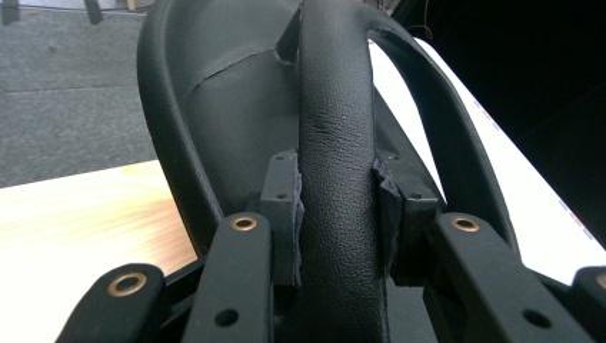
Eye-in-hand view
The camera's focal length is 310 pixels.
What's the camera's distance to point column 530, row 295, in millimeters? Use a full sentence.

Along the camera's viewing axis, point column 530, row 295 is 52 mm out.

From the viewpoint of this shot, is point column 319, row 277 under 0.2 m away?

Yes.

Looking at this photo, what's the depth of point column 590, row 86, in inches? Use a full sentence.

From the viewpoint of this photo, point column 590, row 86 is 34.7 in away.

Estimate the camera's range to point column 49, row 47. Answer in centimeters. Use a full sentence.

Point column 49, row 47 has a depth from the camera of 106.7 cm.

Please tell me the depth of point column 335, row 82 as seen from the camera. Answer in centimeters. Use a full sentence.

Along the camera's viewing axis, point column 335, row 82 is 11.2 cm out.

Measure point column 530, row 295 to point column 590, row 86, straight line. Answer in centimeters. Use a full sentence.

Going straight from point column 530, row 295 to point column 590, row 86 covers 117.0 cm.

